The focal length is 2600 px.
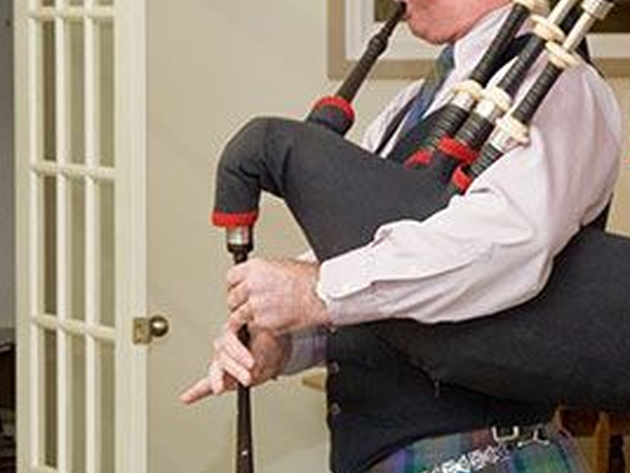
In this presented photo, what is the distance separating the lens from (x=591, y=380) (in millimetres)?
2852

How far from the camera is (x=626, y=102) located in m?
6.76

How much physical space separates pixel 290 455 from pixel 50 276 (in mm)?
767

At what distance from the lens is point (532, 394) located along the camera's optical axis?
2.89 meters

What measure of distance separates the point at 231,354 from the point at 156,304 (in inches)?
141

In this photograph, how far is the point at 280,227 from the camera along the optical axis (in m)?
6.54

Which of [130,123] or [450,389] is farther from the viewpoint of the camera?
[130,123]

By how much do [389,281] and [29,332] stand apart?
3657 mm

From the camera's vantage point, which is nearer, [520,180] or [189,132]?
[520,180]

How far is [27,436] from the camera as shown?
634cm

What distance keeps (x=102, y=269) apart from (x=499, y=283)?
335 cm

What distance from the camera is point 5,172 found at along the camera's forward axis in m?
9.57

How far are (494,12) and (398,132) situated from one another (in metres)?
0.20

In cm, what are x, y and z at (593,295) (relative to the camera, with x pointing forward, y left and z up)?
(285, -31, -6)

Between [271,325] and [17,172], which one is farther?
[17,172]

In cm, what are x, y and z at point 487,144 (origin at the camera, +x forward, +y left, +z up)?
(281, -19, 10)

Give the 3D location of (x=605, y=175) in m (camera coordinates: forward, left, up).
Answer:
(2.89, -0.32, 0.07)

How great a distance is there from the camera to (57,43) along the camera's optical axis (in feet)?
20.2

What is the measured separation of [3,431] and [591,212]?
616 centimetres

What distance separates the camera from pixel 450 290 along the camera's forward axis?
276cm

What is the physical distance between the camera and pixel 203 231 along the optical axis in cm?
648
